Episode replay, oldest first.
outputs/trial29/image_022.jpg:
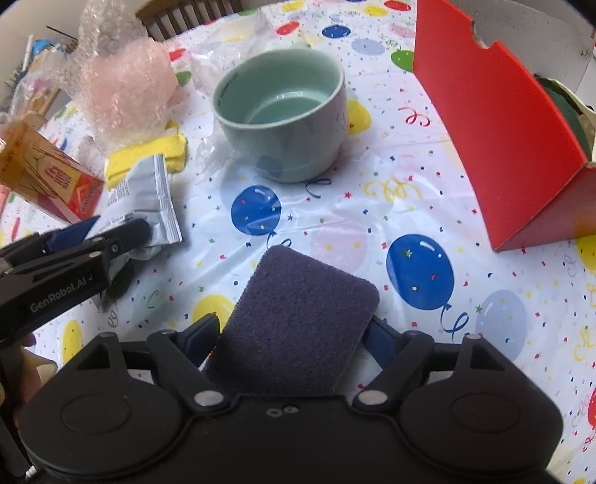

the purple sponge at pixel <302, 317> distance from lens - 13cm
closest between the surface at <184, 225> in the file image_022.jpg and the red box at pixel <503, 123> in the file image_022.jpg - the red box at pixel <503, 123> in the file image_022.jpg
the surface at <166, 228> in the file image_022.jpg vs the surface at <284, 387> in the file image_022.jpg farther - the surface at <166, 228> in the file image_022.jpg
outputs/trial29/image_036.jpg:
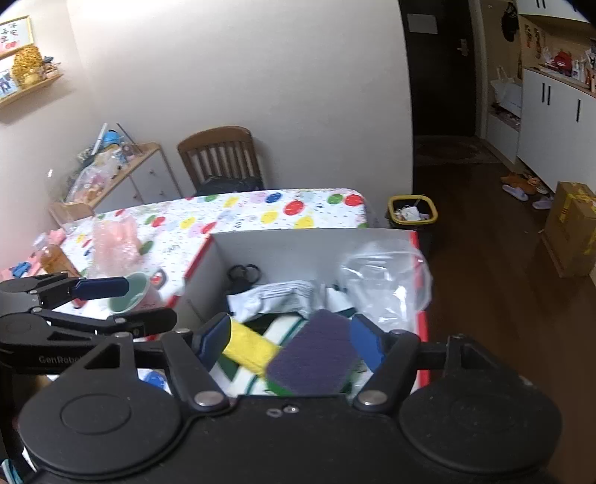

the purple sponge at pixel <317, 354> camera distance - 25cm
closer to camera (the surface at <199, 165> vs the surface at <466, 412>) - the surface at <466, 412>
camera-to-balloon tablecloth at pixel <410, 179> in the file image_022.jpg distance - 19cm
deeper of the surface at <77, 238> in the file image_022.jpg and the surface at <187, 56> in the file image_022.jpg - the surface at <187, 56> in the file image_022.jpg
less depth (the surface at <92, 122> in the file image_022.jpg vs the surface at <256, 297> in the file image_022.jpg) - the surface at <256, 297> in the file image_022.jpg
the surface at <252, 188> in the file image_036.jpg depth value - 127cm
